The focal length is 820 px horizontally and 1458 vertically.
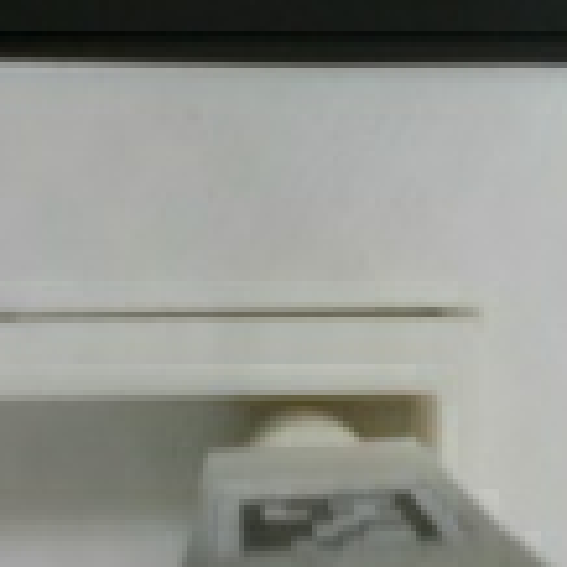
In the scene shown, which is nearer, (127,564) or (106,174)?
(106,174)

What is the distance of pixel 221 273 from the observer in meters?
0.121

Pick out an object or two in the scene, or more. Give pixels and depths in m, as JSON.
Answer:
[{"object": "big white tray-like panel", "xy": [23, 200], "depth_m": 0.119}]

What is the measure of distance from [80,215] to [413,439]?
53 millimetres

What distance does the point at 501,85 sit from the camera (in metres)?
0.122

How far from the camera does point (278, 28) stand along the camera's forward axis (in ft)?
0.490

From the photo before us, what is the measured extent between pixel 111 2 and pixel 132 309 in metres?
0.042

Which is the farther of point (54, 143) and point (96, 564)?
point (96, 564)

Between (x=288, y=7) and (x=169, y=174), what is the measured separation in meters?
0.039

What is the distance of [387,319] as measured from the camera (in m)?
0.121

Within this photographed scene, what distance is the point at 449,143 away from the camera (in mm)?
122

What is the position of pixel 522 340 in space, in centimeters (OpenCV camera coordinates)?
(3.6, 0.5, 12.2)

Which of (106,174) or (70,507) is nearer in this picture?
(106,174)

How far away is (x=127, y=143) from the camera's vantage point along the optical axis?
0.120m

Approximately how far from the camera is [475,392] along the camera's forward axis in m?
0.122

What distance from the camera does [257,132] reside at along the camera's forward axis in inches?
4.75

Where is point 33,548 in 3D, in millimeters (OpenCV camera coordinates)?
(-44, 26, 145)

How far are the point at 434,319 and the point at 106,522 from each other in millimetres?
63
